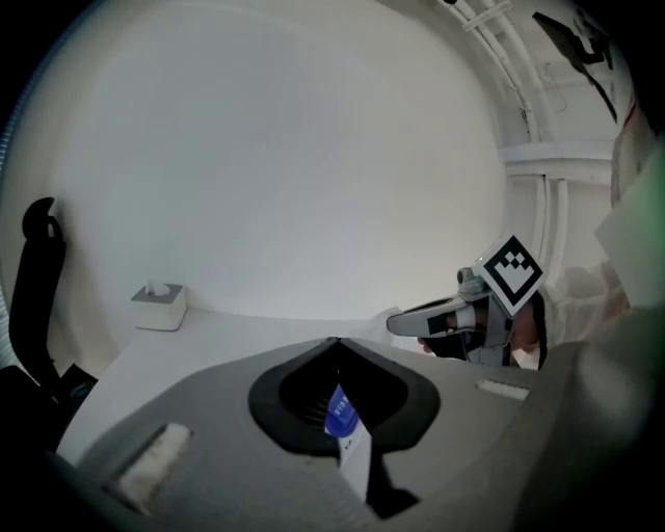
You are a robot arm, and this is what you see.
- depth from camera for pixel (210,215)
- Around 0.328 m.
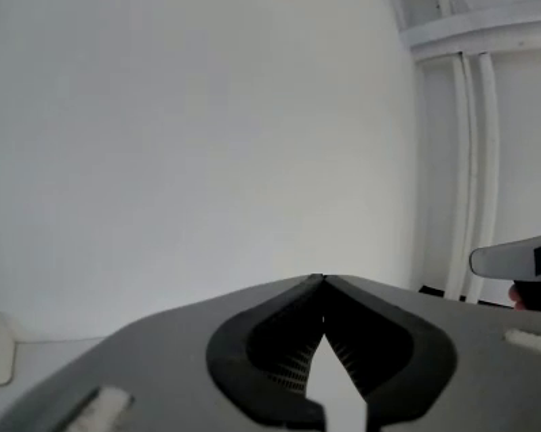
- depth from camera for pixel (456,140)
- Around 0.953 m.
